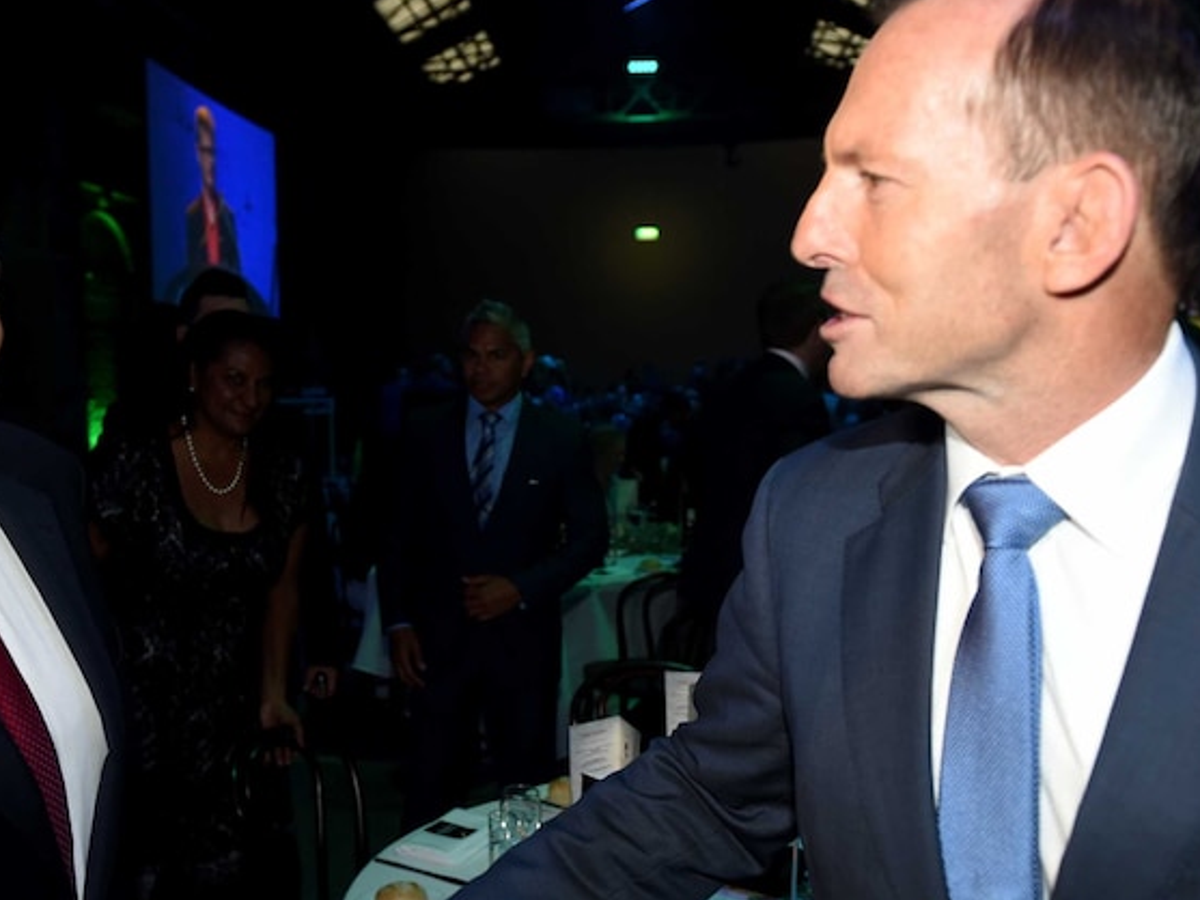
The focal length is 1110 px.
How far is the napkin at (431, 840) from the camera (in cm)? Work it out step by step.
Edges: (382, 852), (489, 839)
True size ≈ 21.5 cm
Size in the image = √((489 − 382)² + (852 − 839)²) = 108 px
Depth = focal length × true size / size in the image = 1110 × 21.5 / 108 = 221.0 cm
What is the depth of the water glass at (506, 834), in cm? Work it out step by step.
Edges: (499, 804), (499, 858)
True size ≈ 10.1 cm
Size in the image = 858 − 804 = 54 px
Depth = focal length × true size / size in the image = 1110 × 10.1 / 54 = 207.6 cm
